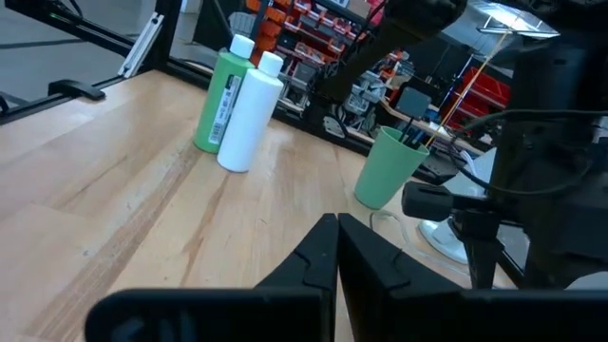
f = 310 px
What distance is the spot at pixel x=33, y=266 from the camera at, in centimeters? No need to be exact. 21
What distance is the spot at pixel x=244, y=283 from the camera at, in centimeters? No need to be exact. 28
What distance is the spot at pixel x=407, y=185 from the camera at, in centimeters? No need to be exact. 26
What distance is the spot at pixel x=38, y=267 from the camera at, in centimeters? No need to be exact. 21
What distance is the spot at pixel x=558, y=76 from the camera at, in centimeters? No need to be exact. 20
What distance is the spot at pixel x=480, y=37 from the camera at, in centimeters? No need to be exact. 439
